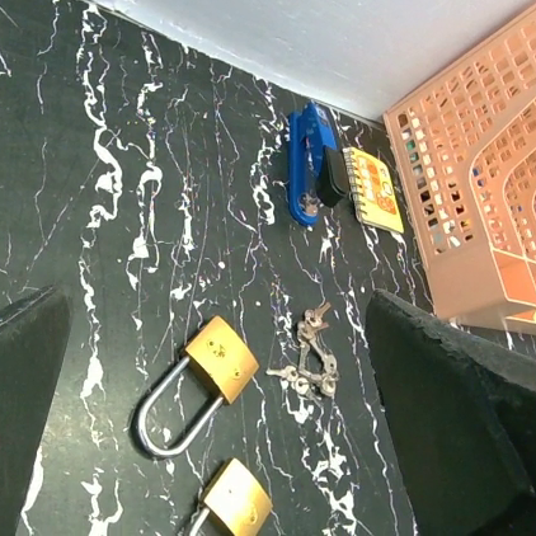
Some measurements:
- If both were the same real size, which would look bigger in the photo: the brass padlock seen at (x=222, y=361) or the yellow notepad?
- The brass padlock.
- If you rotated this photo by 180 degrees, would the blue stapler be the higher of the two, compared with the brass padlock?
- No.
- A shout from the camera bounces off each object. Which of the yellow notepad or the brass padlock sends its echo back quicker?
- The brass padlock.
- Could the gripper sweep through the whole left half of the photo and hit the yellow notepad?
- No.
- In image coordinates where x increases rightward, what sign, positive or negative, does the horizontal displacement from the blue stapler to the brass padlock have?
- Negative.
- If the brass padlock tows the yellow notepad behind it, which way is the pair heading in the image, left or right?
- Left.
